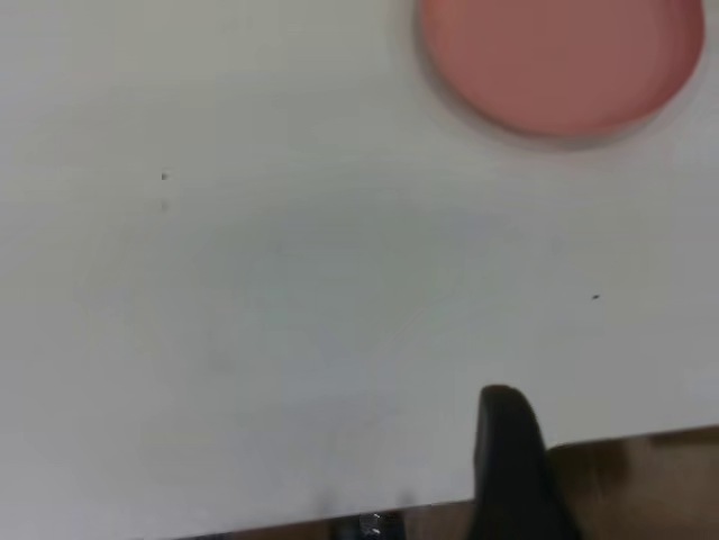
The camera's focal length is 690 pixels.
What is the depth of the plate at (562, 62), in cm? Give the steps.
True size ≈ 17.5 cm
Edges: (435, 68), (694, 68)
Size in pixels = 694 - 435 = 259 px
Depth = focal length * true size / size in pixels = 690 * 17.5 / 259 = 46.6 cm
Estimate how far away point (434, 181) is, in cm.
43.2
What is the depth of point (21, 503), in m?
0.365
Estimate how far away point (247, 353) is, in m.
0.394
